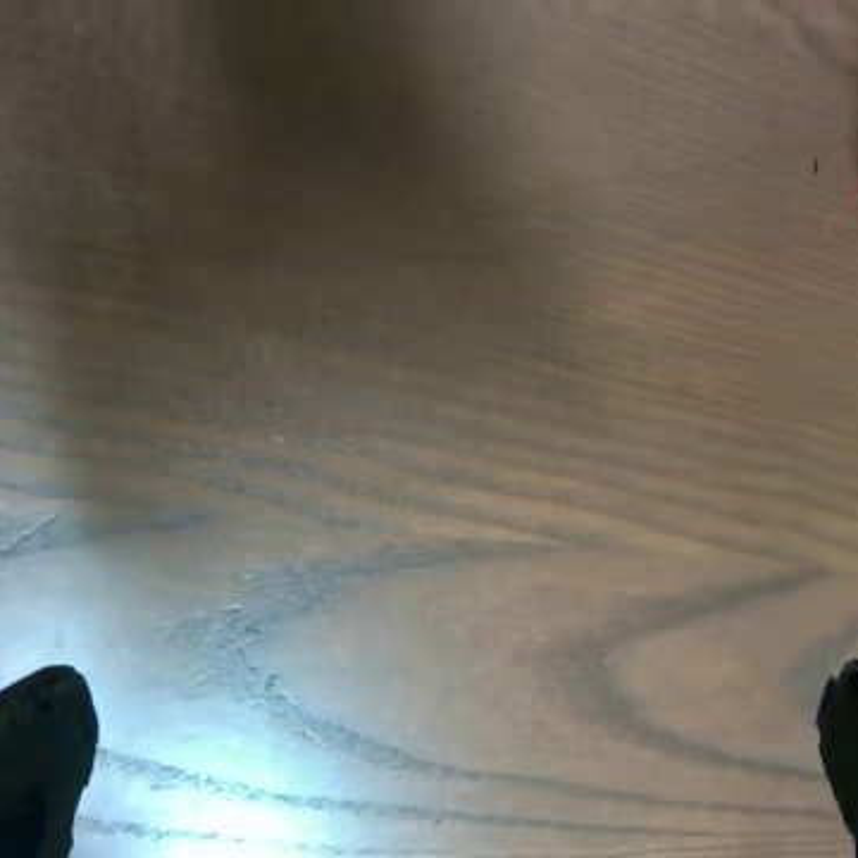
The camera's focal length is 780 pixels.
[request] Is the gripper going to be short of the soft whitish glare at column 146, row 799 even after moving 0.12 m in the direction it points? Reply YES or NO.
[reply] NO
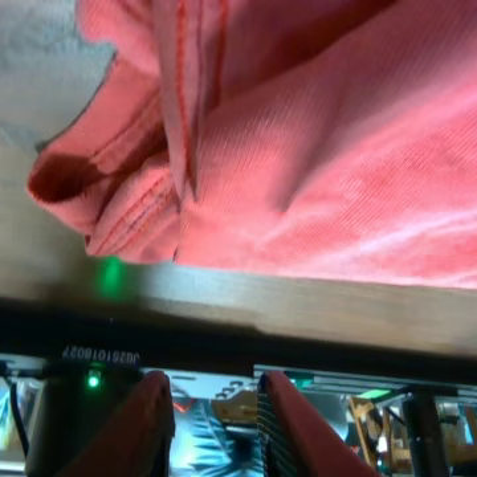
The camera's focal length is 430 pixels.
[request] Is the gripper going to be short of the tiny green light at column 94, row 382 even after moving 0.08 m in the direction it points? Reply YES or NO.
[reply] YES
